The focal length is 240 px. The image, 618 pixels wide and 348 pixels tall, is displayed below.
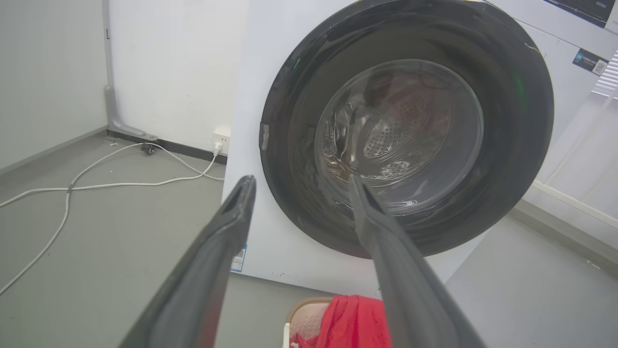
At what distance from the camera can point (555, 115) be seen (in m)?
0.413

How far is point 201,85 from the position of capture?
40.45 inches

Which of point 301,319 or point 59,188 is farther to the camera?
point 59,188

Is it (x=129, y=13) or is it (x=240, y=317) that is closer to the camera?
(x=240, y=317)

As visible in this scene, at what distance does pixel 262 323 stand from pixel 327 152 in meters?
0.458

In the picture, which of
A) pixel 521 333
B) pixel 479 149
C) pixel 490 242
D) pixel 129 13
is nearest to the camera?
pixel 479 149

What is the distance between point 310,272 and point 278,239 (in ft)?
0.473

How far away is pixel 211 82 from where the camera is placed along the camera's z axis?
1.018m

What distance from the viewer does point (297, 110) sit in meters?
0.411

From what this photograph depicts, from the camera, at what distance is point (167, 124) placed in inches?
44.66

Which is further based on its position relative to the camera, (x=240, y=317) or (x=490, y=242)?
(x=490, y=242)

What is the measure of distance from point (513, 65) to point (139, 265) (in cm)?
92.7

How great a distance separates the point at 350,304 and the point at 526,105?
19.67 inches

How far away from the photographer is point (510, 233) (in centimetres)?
128.3

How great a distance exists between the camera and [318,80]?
0.390 meters

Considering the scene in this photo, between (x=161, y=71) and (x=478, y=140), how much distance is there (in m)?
1.160

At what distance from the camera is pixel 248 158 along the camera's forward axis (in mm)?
475

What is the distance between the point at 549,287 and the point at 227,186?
4.587 ft

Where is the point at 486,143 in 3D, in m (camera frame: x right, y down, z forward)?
(0.323, -0.041, 0.417)

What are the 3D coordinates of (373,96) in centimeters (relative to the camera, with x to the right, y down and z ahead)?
(12.2, -12.8, 43.6)

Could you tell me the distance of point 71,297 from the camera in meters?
0.522

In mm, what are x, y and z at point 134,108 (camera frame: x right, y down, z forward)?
(-809, -274, 1091)

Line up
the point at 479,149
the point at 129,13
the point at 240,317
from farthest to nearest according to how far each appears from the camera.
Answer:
the point at 129,13, the point at 240,317, the point at 479,149
